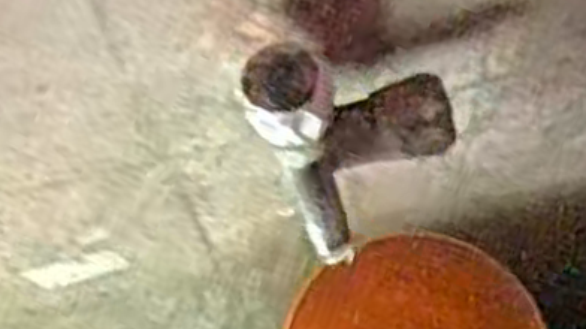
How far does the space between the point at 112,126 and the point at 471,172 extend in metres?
0.293

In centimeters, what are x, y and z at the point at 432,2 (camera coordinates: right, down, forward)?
(7.3, -8.5, 57.4)

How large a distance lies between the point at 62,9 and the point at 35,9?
1.2 centimetres

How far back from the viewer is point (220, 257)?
0.856 metres

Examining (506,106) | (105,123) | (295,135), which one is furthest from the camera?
(506,106)

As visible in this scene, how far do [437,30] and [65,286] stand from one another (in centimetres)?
36.7

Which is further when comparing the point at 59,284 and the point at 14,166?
the point at 59,284

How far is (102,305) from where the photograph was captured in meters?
0.882

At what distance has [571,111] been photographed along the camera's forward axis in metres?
0.759

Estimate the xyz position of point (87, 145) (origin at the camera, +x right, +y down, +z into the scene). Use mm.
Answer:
(-113, -10, 631)

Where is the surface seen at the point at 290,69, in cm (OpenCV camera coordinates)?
(0.0, -4.5, 53.0)

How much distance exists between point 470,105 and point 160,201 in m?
0.210

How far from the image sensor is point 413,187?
812mm

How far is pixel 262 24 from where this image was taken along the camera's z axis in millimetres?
552

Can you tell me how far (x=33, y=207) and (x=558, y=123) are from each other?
0.360 meters

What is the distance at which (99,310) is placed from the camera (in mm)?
889

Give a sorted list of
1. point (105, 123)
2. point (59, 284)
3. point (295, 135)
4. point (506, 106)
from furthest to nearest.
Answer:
point (59, 284), point (506, 106), point (105, 123), point (295, 135)

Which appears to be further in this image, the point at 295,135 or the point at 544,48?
the point at 544,48

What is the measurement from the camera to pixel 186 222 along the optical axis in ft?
2.531

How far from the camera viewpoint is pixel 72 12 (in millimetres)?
512

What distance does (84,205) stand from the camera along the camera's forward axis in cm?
70.7

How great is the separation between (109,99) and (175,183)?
13.4 centimetres

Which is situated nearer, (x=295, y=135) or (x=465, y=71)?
(x=295, y=135)
